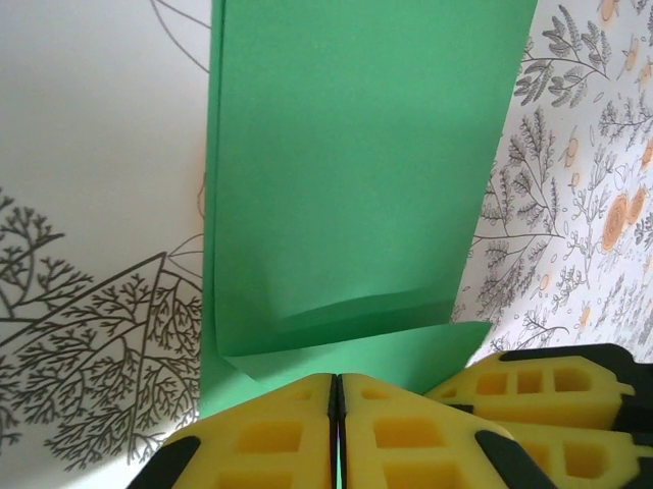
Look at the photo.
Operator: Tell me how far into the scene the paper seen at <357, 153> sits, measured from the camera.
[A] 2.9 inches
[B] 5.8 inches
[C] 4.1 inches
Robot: C
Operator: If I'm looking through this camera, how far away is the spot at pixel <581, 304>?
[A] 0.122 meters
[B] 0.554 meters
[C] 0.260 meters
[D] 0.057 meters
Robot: C
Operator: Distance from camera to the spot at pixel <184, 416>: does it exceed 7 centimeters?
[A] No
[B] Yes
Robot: B
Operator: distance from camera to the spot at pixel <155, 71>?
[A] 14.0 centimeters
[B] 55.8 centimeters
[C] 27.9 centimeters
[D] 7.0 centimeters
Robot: D
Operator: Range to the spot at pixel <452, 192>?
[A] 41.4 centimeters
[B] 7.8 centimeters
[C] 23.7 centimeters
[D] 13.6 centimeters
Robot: D
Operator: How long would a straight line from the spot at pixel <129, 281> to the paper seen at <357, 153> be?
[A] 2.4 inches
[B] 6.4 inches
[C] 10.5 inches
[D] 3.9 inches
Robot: A
